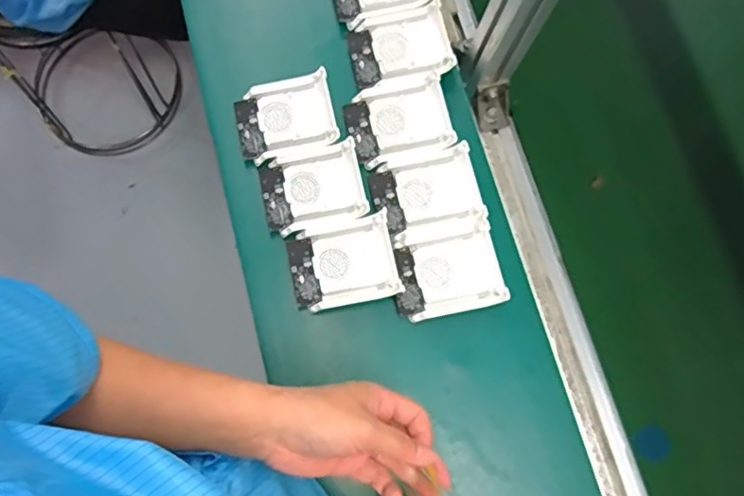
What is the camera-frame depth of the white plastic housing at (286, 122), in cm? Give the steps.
Edges: (237, 130), (331, 104)
Physical size across the line of sight ≈ 11.2 cm
Apparent size = √((331 − 237)² + (130 − 104)²) = 98 px
Focal length ≈ 610 px
Distance from the camera = focal length × physical size ÷ apparent size = 610 × 11.2 ÷ 98 = 69.7 cm
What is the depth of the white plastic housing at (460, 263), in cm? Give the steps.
Edges: (396, 300), (502, 274)
Physical size across the line of sight ≈ 11.6 cm
Apparent size = √((502 − 396)² + (300 − 274)²) = 109 px
Distance from the camera = focal length × physical size ÷ apparent size = 610 × 11.6 ÷ 109 = 64.9 cm
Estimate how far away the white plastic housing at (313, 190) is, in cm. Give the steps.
Edges: (263, 198), (361, 175)
Physical size across the line of sight ≈ 11.3 cm
Apparent size = √((361 − 263)² + (198 − 175)²) = 101 px
Distance from the camera = focal length × physical size ÷ apparent size = 610 × 11.3 ÷ 101 = 68.2 cm
